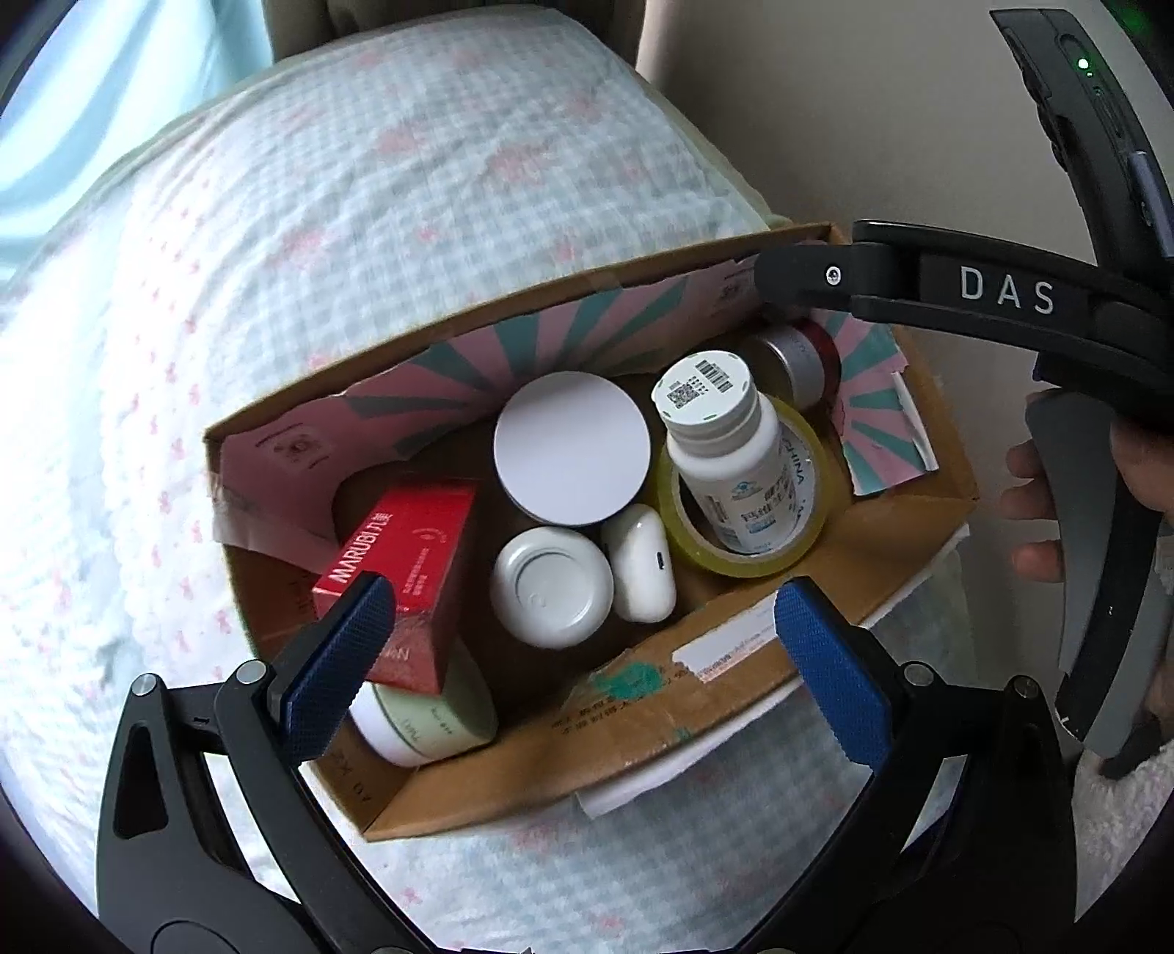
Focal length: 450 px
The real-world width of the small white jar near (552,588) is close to 5.3 cm.
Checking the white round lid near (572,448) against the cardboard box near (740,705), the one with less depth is the cardboard box.
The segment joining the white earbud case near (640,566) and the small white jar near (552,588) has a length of 4.1 cm.
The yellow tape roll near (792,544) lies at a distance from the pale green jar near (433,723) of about 18.3 cm.
